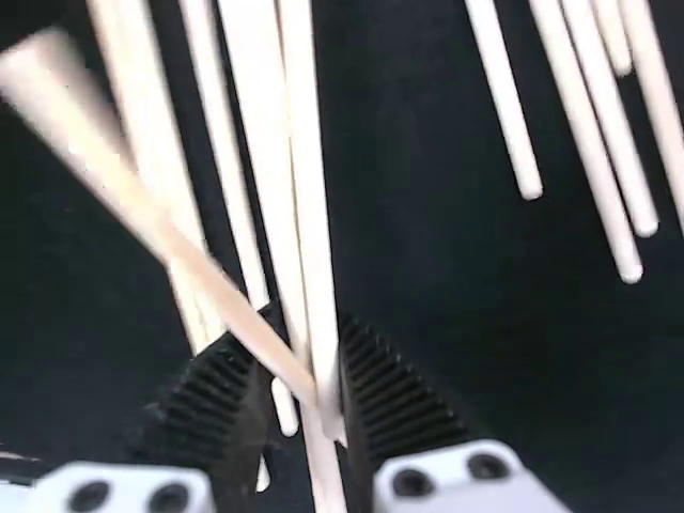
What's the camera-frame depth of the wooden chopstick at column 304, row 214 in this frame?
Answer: 11.4 cm
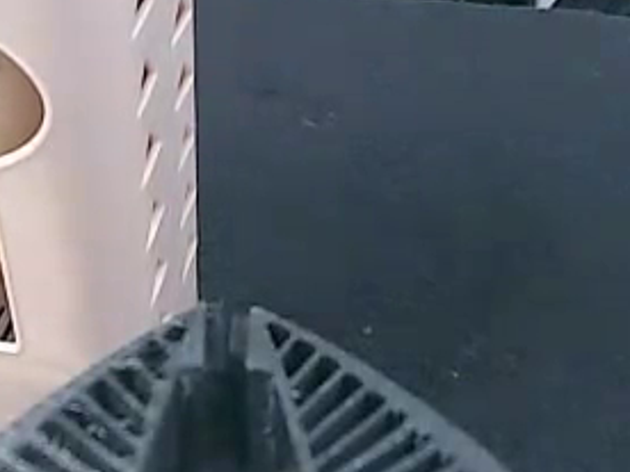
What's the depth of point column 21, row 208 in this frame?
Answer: 19.5 cm
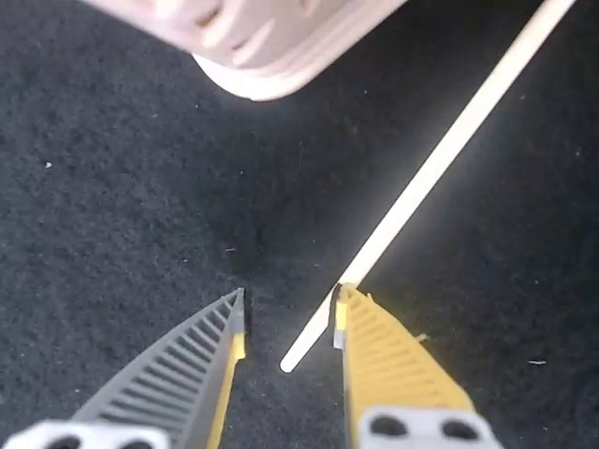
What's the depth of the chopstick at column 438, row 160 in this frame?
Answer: 11.4 cm
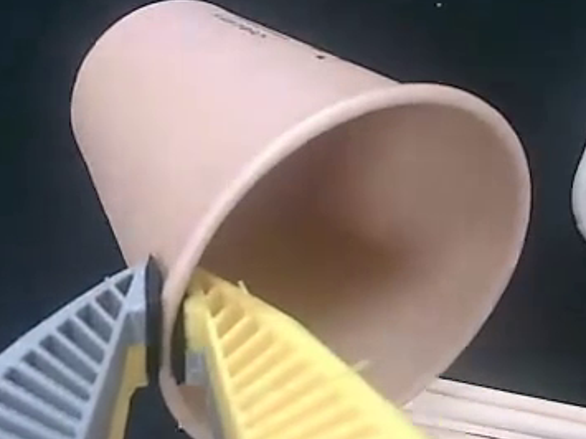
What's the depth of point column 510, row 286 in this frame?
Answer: 22.2 cm
